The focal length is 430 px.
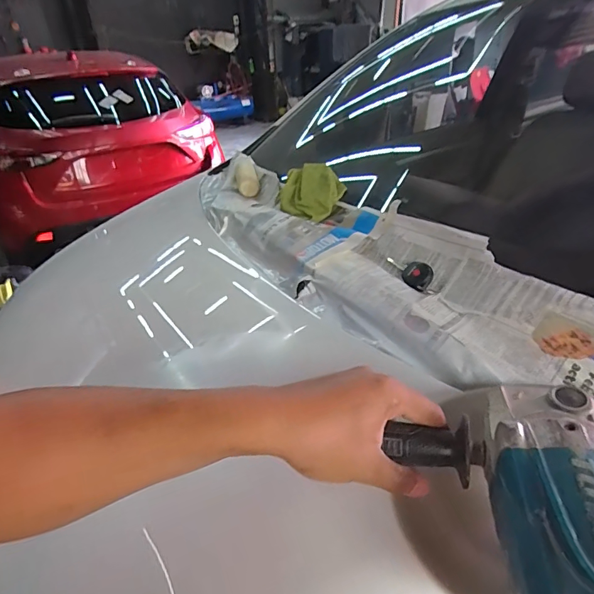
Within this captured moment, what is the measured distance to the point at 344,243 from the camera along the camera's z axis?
0.731m

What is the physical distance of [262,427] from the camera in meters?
0.292

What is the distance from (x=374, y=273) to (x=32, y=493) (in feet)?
1.682

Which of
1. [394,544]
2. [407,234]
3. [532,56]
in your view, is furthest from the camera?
[532,56]

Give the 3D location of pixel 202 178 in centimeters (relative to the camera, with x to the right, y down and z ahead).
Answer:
(-30.8, -38.6, 140.2)

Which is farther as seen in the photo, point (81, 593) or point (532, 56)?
point (532, 56)

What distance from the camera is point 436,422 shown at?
12.84 inches

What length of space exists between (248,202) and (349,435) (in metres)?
0.808

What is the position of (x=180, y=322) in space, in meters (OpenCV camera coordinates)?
(-0.545, 0.119, 2.013)

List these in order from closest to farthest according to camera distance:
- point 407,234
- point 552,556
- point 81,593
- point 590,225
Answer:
point 552,556 < point 81,593 < point 407,234 < point 590,225

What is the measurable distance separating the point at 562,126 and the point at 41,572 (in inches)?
90.72

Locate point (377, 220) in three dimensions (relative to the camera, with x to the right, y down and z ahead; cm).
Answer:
(14.0, -13.5, 75.4)

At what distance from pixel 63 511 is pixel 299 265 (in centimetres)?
50.3

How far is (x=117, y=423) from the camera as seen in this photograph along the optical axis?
291mm

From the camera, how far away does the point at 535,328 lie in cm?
53.1

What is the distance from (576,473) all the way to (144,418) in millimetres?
266

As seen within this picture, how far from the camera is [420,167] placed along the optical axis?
6.437 feet

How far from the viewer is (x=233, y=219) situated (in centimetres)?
95.2

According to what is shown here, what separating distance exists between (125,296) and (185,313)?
10.90 inches

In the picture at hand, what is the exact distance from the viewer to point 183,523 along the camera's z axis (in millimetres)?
462

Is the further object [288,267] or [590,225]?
[590,225]

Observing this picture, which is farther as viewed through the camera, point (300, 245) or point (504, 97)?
point (504, 97)

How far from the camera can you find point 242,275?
1909 mm
